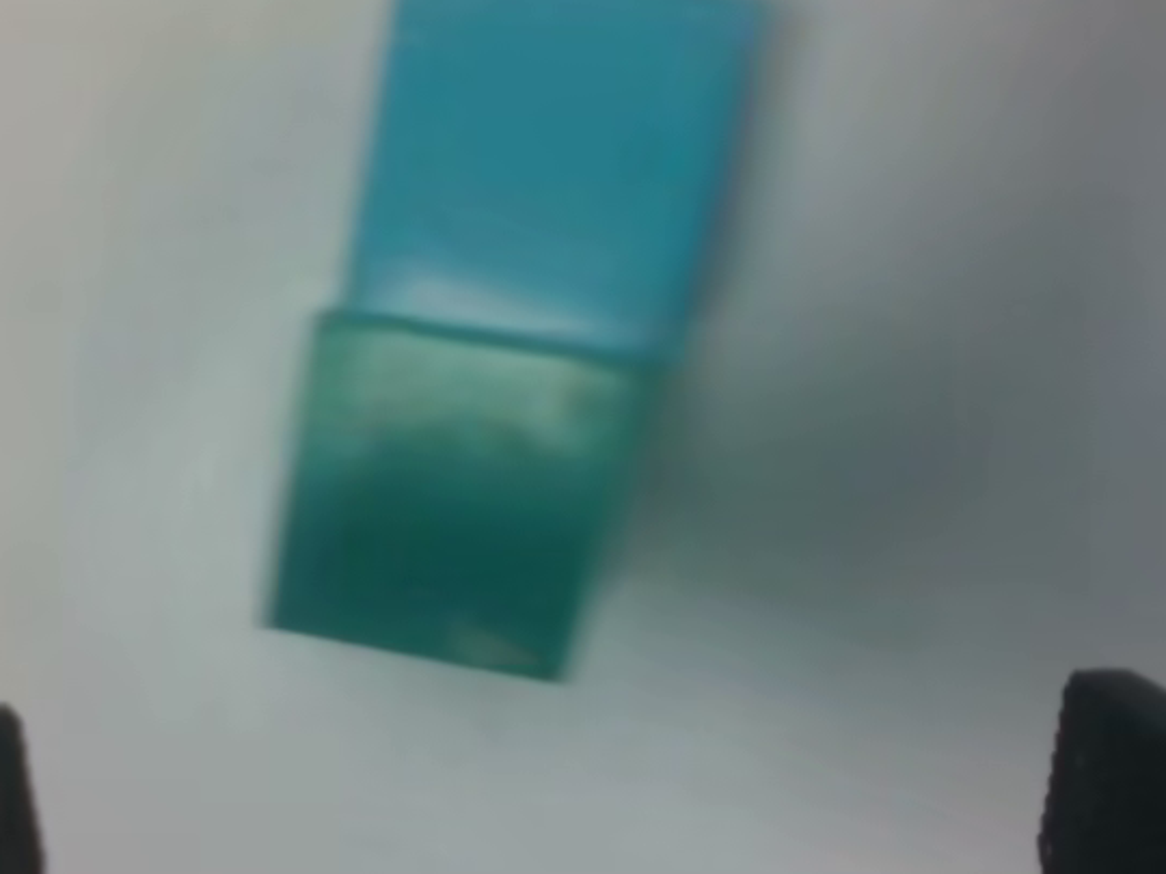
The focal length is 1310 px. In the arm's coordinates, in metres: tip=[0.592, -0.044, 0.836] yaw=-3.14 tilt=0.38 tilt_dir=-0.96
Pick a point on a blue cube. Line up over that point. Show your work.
Blue cube: at (556, 134)
Where the gripper would land: (560, 648)
Gap right in the image: about -0.002 m
Gap up in the image: about 0.060 m
Image right, in the arm's axes = (cos(yaw), sin(yaw)) = (cos(-3.14), sin(-3.14)) = (-1.000, -0.002)
Image up, in the arm's axes = (-sin(yaw), cos(yaw)) = (0.002, -1.000)
Move = gap right * image right + gap up * image up = -0.002 * (-1.000, -0.002) + 0.060 * (0.002, -1.000) = (0.002, -0.060) m
Target = tip + move = (0.592, -0.044) + (0.002, -0.060) = (0.594, -0.104) m
Distance to move = sqrt(0.002^2 + (-0.060)^2) = 0.060 m
Already lined up (within 0.02 m)? 0.060 >= 0.02, so no
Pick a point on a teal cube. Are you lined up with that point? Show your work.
Teal cube: at (445, 499)
Where the gripper would land: (560, 648)
Gap right in the image: about -0.014 m
Gap up in the image: about 0.017 m
Image right, in the arm's axes = (cos(yaw), sin(yaw)) = (cos(-3.14), sin(-3.14)) = (-1.000, -0.002)
Image up, in the arm's axes = (-sin(yaw), cos(yaw)) = (0.002, -1.000)
Move = gap right * image right + gap up * image up = -0.014 * (-1.000, -0.002) + 0.017 * (0.002, -1.000) = (0.014, -0.017) m
Target = tip + move = (0.592, -0.044) + (0.014, -0.017) = (0.606, -0.061) m
Distance to move = sqrt(0.014^2 + (-0.017)^2) = 0.022 m
Lined up (within 0.02 m)? 0.022 >= 0.02, so no
